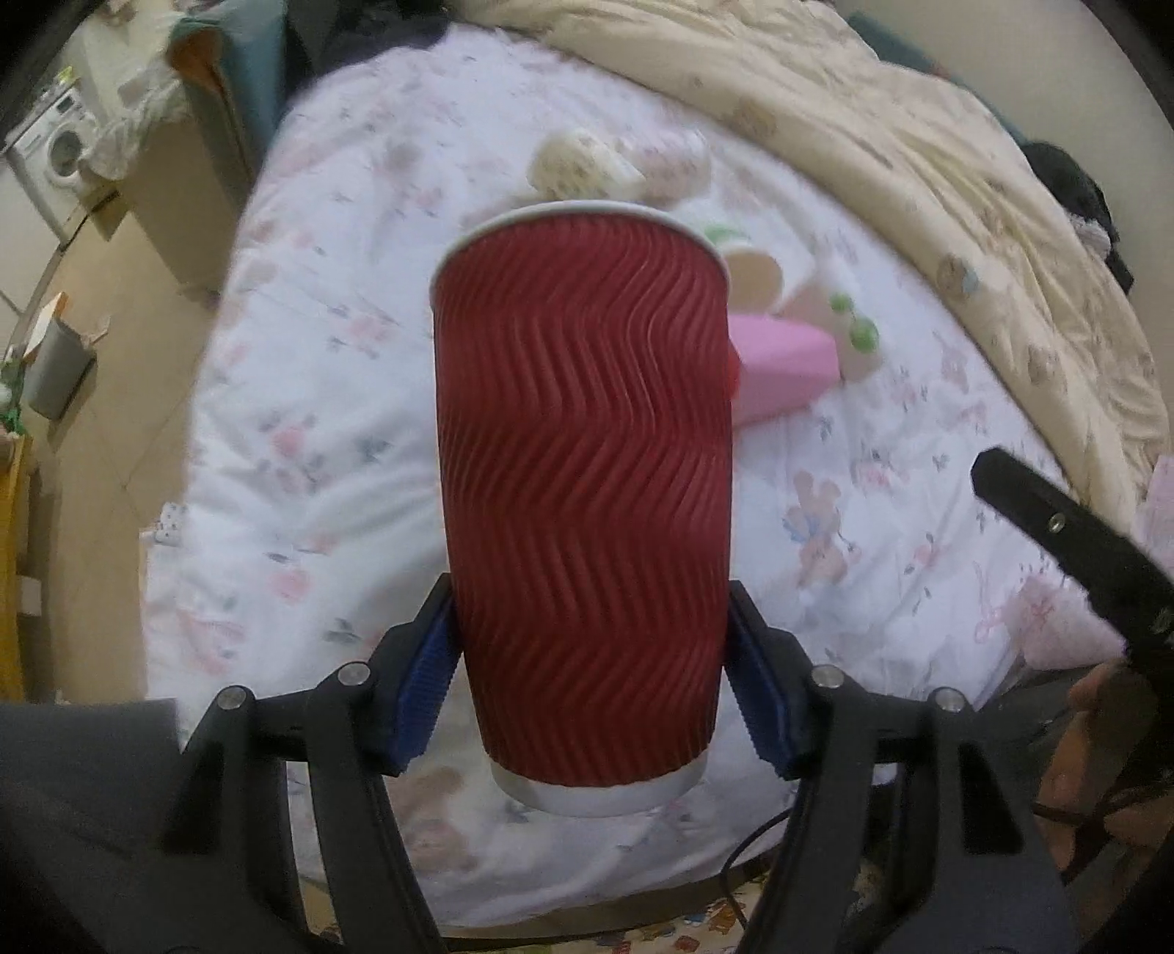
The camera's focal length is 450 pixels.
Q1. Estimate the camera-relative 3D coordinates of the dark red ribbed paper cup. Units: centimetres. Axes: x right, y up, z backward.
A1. (-0.1, 2.4, -8.1)

